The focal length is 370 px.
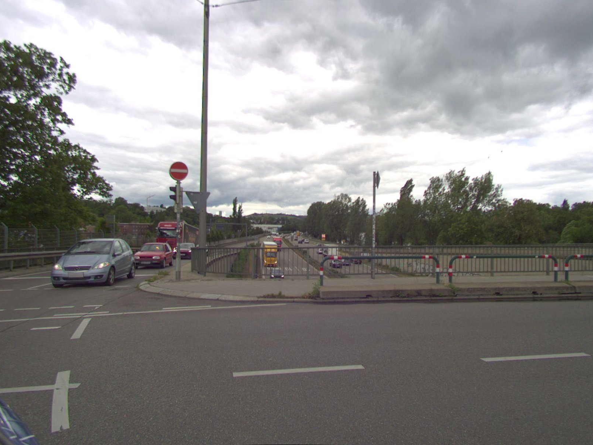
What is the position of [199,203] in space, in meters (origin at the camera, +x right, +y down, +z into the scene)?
(-3.34, -0.66, 12.64)

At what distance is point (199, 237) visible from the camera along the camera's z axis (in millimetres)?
15813

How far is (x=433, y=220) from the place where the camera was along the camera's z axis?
78391 mm

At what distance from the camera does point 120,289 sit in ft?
37.5

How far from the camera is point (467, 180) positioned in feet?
247

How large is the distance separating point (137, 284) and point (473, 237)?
67.2 meters

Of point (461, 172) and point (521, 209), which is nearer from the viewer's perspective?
point (521, 209)

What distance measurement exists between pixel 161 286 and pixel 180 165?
12.8ft

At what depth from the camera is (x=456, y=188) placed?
75.1 metres

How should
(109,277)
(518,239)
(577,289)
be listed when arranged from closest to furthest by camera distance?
(577,289)
(109,277)
(518,239)

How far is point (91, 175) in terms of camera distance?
2941cm

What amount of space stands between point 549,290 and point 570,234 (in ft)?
155

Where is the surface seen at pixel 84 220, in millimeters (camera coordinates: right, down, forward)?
(-18998, -183, 32765)

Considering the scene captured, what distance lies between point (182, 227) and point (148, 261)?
24344 mm

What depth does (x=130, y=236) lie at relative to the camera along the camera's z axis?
38.0 metres

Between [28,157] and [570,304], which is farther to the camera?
[28,157]

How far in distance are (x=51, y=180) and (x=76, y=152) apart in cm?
788

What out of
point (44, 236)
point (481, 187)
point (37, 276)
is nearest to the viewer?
point (37, 276)

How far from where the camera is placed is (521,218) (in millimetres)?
52422

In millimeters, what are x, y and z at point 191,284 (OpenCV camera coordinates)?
(-3178, 1827, 11086)

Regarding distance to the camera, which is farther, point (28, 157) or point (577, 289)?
point (28, 157)

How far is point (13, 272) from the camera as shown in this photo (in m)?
16.8

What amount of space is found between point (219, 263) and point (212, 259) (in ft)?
0.95
